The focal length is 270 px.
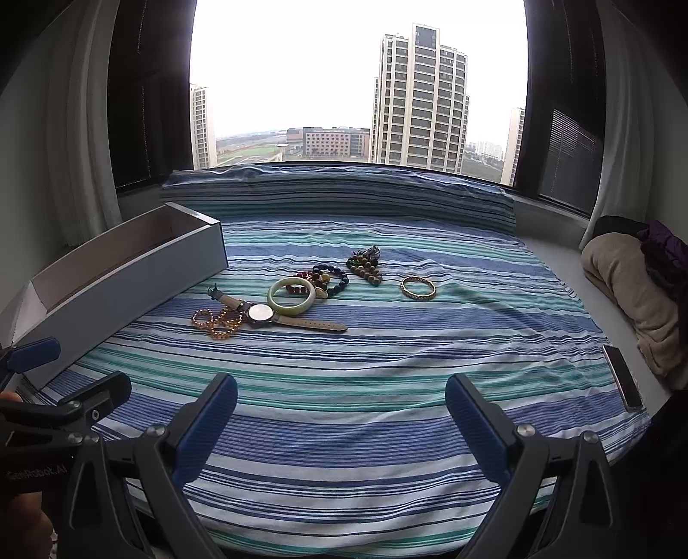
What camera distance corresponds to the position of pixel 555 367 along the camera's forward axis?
304 millimetres

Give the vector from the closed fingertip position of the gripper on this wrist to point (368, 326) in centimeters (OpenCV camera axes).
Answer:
(3.8, 0.7, 24.9)

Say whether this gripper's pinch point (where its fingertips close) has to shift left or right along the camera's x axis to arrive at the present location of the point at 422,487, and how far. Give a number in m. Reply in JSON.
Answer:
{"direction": "right", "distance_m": 0.076}

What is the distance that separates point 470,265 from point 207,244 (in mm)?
543

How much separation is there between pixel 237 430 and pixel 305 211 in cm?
63.5

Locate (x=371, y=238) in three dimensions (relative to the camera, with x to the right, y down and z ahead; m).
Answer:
(0.072, -0.135, 0.616)

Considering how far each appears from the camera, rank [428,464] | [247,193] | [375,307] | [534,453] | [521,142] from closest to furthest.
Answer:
[534,453] → [428,464] → [375,307] → [247,193] → [521,142]

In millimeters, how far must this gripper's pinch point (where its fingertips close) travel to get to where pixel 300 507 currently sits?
163

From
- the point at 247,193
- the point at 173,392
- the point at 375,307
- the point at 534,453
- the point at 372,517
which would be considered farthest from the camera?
the point at 247,193

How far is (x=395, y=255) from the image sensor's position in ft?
1.813

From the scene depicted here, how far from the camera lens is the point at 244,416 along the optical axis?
0.250 m

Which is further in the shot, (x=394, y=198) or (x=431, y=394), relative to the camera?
(x=394, y=198)

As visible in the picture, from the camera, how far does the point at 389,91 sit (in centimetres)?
76.6

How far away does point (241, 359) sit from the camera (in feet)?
1.035

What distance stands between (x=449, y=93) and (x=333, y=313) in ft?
3.274

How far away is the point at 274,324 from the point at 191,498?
0.261m

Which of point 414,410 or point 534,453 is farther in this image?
point 414,410

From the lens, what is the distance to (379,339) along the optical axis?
0.358 m

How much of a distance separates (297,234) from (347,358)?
1.261 ft

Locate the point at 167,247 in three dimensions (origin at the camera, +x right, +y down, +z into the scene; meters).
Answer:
(-0.292, -0.081, 0.371)

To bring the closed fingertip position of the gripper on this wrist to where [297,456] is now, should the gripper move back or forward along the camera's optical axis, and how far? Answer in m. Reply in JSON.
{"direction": "forward", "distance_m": 0.091}

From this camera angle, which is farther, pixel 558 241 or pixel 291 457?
pixel 558 241

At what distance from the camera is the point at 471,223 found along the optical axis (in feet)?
2.435

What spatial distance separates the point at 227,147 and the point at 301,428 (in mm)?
1006

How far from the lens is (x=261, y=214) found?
72.9cm

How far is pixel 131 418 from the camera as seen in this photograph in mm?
215

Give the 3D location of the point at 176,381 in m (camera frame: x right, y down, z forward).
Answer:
(-0.207, 0.107, 0.273)
